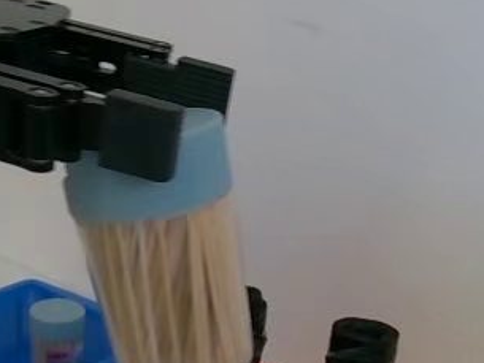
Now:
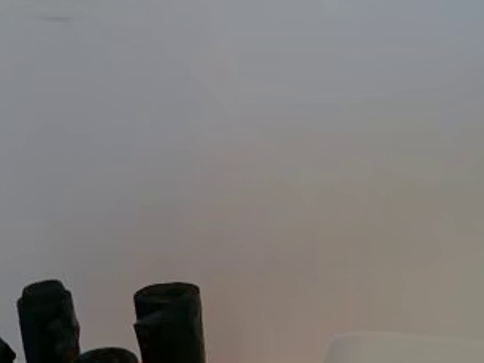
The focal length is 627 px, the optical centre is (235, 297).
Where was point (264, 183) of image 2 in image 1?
[481, 232]
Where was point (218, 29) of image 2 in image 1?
[476, 65]
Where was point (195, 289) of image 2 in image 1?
[396, 333]
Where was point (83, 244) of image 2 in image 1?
[275, 248]
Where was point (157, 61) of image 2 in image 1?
[401, 86]
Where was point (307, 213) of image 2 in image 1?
out of view
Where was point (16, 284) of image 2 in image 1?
hidden
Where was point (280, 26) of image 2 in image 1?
out of view
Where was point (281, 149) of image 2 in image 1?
out of view
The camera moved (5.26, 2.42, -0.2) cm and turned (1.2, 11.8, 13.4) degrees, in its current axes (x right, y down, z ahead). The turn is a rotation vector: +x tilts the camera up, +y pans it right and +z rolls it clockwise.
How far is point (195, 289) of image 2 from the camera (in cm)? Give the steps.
Same point in image 1: (396, 333)
Lens distortion: small
With the camera's turn undone = (396, 333) rotated by (-1.2, -11.8, -13.4) degrees = (270, 322)
Parallax in x = 270 − 195 = 75 px
Pixels from centre = 270 − 235 = 35 px
Depth = (focal length × move right − pixels from centre × move ahead) / parallax = (627 × 5.26 − 35 × (-0.2)) / 75 = (3298.02 − (-7)) / 75 = 3305.02 / 75 = 44.1 cm
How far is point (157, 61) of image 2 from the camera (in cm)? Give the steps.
Same point in image 1: (401, 86)
Lens distortion: small
With the camera's turn undone = (401, 86) rotated by (-1.2, -11.8, -13.4) degrees = (219, 88)
Parallax in x = 219 − 157 = 62 px
Pixels from centre = 219 − 235 = -16 px
Depth = (focal length × move right − pixels from centre × move ahead) / parallax = (627 × 5.26 − (-16) × (-0.2)) / 62 = (3298.02 − 3.2) / 62 = 3294.82 / 62 = 53.1 cm
